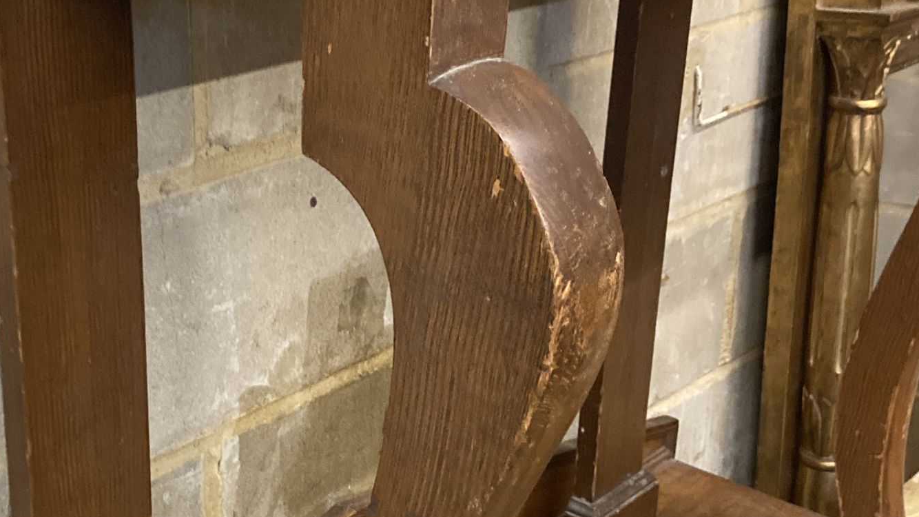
Input: distance from camera to the gilded carved column located at (847, 225)? Roughly is fine. Spell it out.
Output: two hundred twenty-six centimetres
